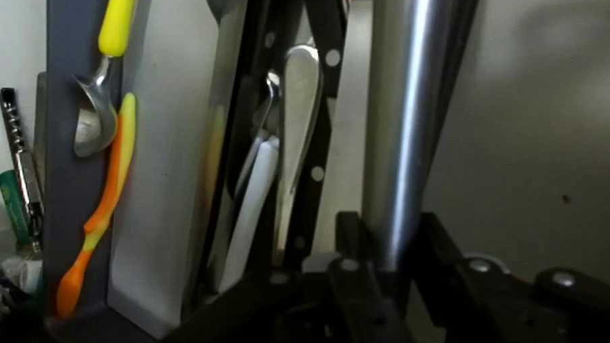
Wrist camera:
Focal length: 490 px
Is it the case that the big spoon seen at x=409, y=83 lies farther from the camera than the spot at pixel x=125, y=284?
No.
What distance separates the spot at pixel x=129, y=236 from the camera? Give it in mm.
357
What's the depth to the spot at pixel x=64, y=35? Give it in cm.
31.1
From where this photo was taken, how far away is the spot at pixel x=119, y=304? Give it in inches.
14.8
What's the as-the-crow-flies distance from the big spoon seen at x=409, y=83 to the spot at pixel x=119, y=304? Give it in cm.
32.2
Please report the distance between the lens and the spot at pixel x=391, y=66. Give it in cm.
13.5
